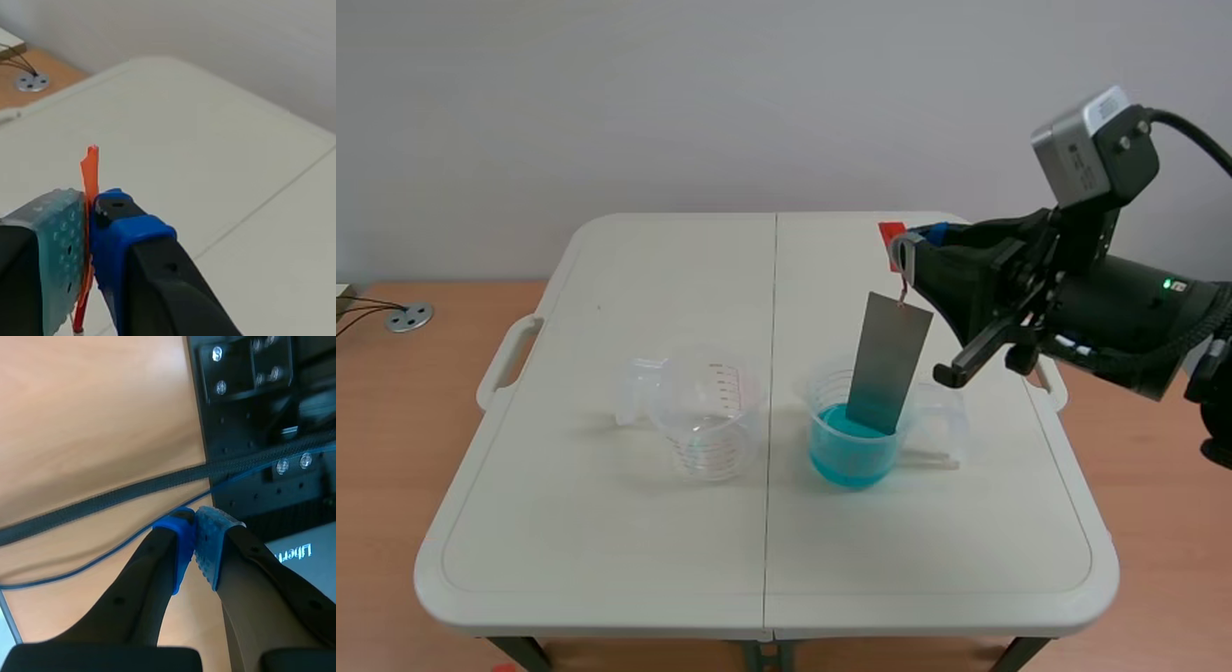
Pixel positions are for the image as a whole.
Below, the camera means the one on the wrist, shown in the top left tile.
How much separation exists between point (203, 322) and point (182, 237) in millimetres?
349

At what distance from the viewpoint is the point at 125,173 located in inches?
18.80

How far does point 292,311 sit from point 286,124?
0.790ft

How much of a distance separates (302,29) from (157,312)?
2.103ft

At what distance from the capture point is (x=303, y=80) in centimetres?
69.7

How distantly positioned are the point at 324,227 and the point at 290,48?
1.078 feet

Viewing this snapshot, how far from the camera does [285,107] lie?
2.416 ft

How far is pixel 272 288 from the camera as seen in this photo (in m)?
0.388

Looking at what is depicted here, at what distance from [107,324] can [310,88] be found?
0.476 m

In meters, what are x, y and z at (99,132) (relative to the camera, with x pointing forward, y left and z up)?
(0.521, 0.073, 0.038)

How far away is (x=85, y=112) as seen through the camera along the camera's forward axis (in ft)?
1.791

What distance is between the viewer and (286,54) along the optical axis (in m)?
0.695

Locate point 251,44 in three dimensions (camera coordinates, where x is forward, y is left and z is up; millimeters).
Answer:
(726, -119, 177)

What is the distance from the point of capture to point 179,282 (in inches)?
3.36

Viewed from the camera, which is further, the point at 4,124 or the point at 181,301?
the point at 4,124

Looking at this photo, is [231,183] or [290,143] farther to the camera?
[290,143]

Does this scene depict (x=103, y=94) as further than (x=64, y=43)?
No

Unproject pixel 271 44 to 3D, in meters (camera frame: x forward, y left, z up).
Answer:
(0.705, -0.143, 0.171)

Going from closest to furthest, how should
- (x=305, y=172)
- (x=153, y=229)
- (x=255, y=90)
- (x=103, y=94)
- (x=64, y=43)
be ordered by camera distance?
(x=153, y=229), (x=305, y=172), (x=103, y=94), (x=255, y=90), (x=64, y=43)

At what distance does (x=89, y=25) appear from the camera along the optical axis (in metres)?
0.952

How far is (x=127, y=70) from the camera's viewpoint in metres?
0.621

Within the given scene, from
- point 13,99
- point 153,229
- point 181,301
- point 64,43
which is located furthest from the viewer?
point 64,43

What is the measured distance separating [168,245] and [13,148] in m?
0.415
